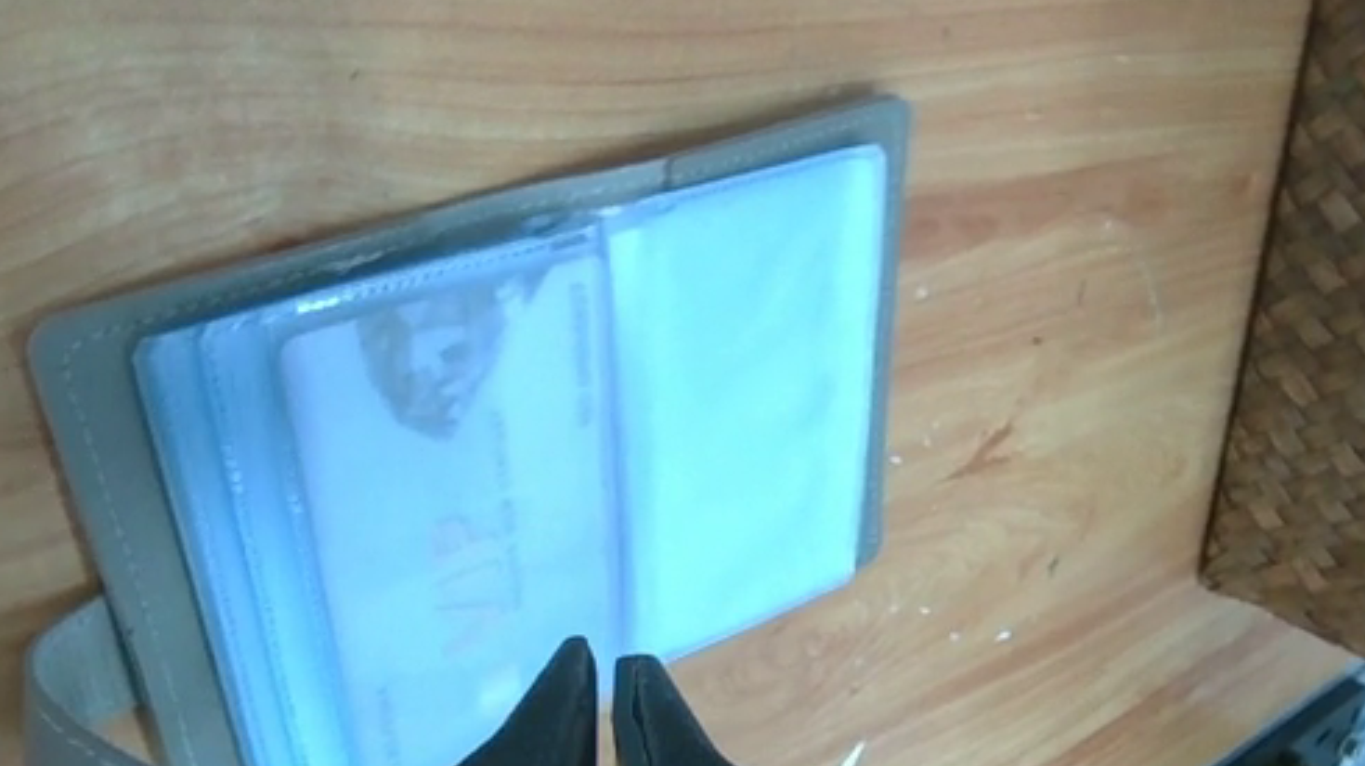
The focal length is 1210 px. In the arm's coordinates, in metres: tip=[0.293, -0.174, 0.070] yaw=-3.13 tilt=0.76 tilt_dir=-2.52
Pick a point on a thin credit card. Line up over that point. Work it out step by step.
Thin credit card: pixel (444, 388)
Where the gripper would land: (393, 505)
Error right in the picture ≈ 0.009 m
Error up in the picture ≈ 0.017 m
Picture right, in the arm's axes = (cos(yaw), sin(yaw)) = (cos(-3.13), sin(-3.13)) = (-1.000, -0.012)
Picture up, in the arm's axes = (-sin(yaw), cos(yaw)) = (0.012, -1.000)
Move = error right × picture right + error up × picture up = 0.009 × (-1.000, -0.012) + 0.017 × (0.012, -1.000) = (-0.009, -0.017) m
Goal = tip + move = (0.293, -0.174) + (-0.009, -0.017) = (0.284, -0.191) m
Length of the move = √((-0.009)² + (-0.017)²) = 0.019 m
Lined up to begin with (within 0.02 m)? 0.019 < 0.02, so yes
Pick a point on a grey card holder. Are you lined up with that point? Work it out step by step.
Grey card holder: pixel (583, 349)
Where the gripper would land: (393, 505)
Error right in the picture ≈ 0.036 m
Error up in the picture ≈ 0.019 m
Picture right, in the arm's axes = (cos(yaw), sin(yaw)) = (cos(-3.13), sin(-3.13)) = (-1.000, -0.012)
Picture up, in the arm's axes = (-sin(yaw), cos(yaw)) = (0.012, -1.000)
Move = error right × picture right + error up × picture up = 0.036 × (-1.000, -0.012) + 0.019 × (0.012, -1.000) = (-0.036, -0.019) m
Goal = tip + move = (0.293, -0.174) + (-0.036, -0.019) = (0.257, -0.193) m
Length of the move = √((-0.036)² + (-0.019)²) = 0.041 m
Lined up (within 0.02 m)? 0.041 ≥ 0.02, so no
